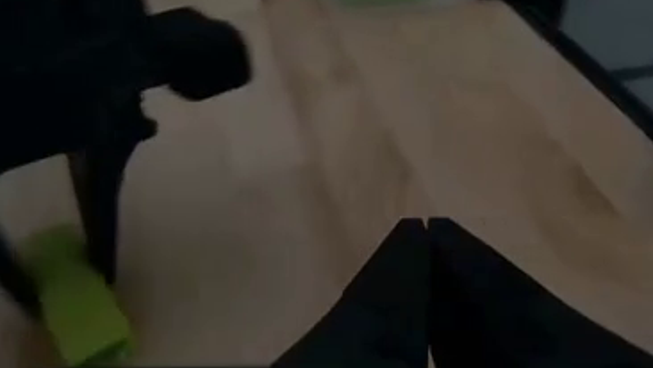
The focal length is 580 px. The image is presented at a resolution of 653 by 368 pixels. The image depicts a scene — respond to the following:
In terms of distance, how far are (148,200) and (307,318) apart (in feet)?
0.36

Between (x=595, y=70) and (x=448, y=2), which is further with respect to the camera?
(x=448, y=2)

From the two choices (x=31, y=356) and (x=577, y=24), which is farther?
(x=577, y=24)

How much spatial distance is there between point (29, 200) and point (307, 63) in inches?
7.47

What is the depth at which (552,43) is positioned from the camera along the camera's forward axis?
16.26 inches

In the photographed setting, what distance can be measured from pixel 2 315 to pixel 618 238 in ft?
0.93

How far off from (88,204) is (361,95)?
0.605 feet

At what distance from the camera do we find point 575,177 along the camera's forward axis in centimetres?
31.0

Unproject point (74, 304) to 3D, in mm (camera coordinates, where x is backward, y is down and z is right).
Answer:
(-246, 48, -101)

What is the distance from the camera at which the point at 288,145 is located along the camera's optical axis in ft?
1.10

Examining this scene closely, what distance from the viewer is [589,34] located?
204.5 cm

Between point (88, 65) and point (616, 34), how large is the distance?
2258mm

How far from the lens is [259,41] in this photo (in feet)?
1.38

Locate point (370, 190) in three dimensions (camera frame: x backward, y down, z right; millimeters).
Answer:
(-308, 3, 24)

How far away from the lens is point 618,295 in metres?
0.26

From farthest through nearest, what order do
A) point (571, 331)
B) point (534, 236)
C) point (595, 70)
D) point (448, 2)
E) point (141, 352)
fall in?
point (448, 2) → point (595, 70) → point (534, 236) → point (141, 352) → point (571, 331)

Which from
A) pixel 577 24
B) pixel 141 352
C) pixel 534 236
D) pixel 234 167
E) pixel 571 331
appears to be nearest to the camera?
pixel 571 331

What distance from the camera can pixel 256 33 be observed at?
1.411 feet

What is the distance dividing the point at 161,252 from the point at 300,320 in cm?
7.7

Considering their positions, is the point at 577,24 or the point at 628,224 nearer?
the point at 628,224

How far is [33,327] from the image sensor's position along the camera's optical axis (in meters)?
0.26

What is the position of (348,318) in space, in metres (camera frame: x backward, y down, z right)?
(-0.068, 0.015, 0.003)

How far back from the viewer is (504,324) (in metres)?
0.07
